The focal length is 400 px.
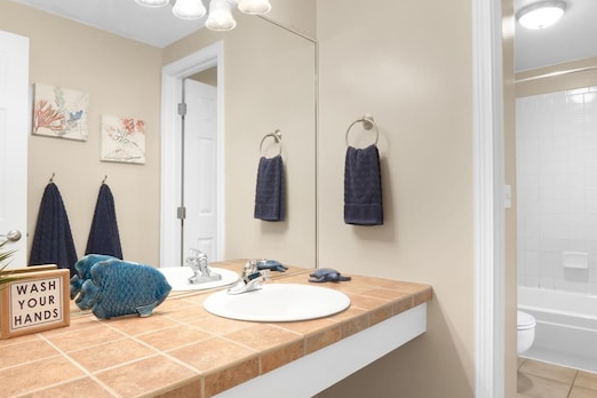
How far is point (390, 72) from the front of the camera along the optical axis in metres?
1.79

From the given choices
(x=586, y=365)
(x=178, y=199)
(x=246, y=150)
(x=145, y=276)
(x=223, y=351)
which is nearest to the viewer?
(x=223, y=351)

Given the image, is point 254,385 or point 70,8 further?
point 70,8

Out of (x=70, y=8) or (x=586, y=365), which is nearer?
(x=70, y=8)

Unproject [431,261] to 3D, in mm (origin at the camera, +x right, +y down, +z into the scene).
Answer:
(552, 258, 1678)

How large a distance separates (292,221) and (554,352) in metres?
2.27

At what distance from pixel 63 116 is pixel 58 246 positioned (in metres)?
0.38

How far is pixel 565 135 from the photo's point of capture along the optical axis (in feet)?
11.5

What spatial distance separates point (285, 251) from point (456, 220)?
0.81 m

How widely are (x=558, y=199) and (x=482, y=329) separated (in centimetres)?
256

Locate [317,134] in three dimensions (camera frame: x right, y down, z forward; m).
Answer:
(0.10, -0.33, 2.06)

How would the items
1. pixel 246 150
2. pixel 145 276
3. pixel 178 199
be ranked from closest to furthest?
pixel 145 276, pixel 178 199, pixel 246 150

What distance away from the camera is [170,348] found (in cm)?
92

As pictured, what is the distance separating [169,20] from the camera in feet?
4.75

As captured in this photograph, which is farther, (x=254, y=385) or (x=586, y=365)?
(x=586, y=365)

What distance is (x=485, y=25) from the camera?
60.4 inches

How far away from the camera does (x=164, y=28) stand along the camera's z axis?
1422mm

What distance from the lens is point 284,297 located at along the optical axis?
61.8 inches

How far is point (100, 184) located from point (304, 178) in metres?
1.04

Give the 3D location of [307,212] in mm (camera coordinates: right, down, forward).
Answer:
(43, 67, 2054)

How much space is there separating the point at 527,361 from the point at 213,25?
2994mm

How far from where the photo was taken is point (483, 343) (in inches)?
61.1

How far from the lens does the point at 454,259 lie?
1616 millimetres
